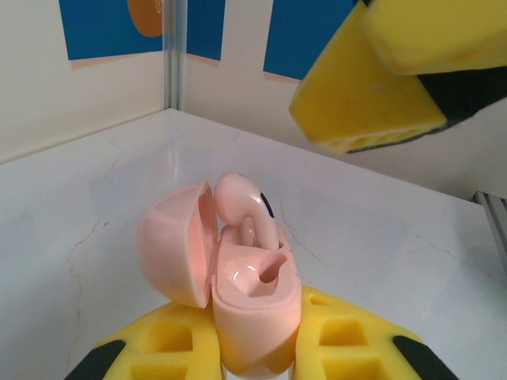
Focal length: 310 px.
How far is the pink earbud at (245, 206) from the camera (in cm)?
8.7
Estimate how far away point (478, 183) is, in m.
0.610
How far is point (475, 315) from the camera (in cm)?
34.0
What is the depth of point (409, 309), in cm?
33.4
